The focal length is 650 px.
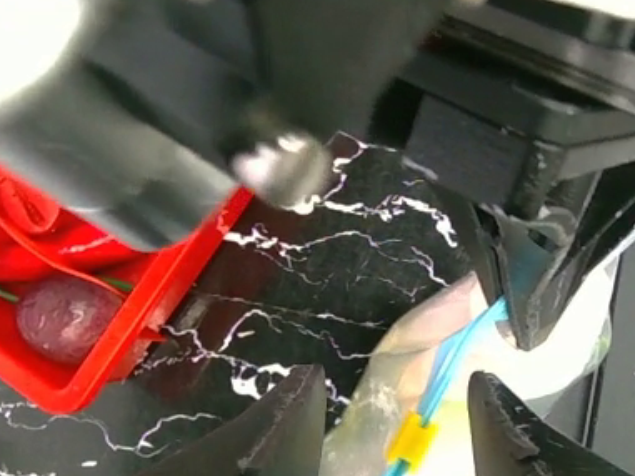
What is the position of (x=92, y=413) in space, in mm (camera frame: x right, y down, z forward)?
(-155, 123, 464)

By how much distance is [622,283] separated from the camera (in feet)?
1.339

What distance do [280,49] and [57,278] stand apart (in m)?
0.393

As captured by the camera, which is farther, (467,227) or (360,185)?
(360,185)

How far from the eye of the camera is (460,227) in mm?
152

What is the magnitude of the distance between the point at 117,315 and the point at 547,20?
0.347 m

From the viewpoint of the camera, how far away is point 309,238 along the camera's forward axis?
0.458 meters

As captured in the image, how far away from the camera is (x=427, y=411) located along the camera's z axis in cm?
16.2

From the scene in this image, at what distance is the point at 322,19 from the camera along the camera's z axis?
0.178 feet

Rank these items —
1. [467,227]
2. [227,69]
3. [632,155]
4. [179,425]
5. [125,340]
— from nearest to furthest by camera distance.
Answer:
[227,69] < [632,155] < [467,227] < [125,340] < [179,425]

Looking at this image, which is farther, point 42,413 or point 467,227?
point 42,413

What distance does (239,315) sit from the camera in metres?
0.457

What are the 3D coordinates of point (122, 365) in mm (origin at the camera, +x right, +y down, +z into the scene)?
(-126, 84, 437)

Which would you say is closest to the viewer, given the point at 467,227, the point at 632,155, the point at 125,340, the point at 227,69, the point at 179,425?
the point at 227,69

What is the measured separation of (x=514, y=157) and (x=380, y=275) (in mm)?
358

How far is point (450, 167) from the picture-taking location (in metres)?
0.094

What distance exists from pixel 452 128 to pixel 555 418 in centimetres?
36.4

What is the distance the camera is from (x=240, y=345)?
452mm

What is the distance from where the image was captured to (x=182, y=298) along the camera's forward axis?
467 mm

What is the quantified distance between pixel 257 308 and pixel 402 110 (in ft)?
1.191

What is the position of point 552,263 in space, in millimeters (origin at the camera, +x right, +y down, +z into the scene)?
(49, 5, 130)

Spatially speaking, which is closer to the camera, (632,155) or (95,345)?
(632,155)
